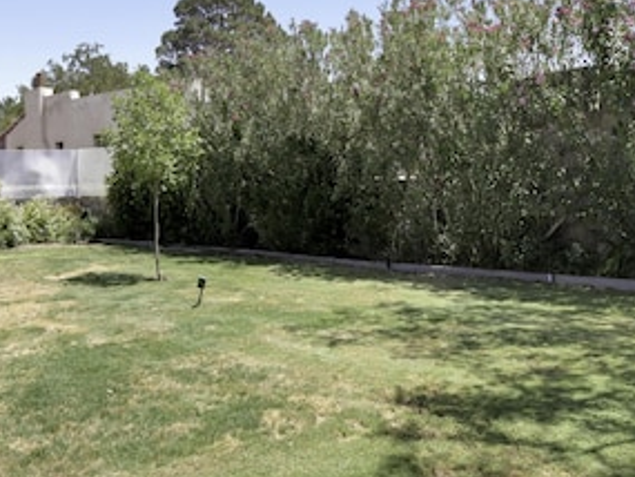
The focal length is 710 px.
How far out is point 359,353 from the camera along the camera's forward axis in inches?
243

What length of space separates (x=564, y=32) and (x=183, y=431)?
846 cm

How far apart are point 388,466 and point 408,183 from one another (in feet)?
25.9

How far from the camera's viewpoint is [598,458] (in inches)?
159

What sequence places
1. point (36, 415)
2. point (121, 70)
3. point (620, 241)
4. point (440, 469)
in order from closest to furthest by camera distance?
point (440, 469) < point (36, 415) < point (620, 241) < point (121, 70)

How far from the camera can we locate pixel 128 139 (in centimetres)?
1039

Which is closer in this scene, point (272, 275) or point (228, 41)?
point (272, 275)

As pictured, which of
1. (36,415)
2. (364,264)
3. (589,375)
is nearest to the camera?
(36,415)

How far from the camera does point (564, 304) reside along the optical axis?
839 centimetres

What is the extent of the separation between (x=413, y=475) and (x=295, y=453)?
0.68 metres

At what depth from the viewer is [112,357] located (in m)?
5.99

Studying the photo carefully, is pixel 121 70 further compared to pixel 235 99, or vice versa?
pixel 121 70

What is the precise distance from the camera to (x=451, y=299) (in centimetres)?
869

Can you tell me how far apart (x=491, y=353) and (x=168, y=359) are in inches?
108

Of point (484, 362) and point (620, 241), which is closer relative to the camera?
point (484, 362)

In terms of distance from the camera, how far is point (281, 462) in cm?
394

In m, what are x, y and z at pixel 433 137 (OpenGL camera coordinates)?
(1.79, 1.61, -11.21)

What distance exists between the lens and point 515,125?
1061 centimetres

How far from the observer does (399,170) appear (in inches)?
456

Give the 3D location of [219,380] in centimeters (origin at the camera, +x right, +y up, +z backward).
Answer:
(-76, -107, -540)

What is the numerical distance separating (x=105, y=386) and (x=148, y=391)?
1.19 feet

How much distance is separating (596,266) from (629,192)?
121 cm

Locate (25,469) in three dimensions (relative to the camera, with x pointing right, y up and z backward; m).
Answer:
(-1.63, -1.28, -3.89)
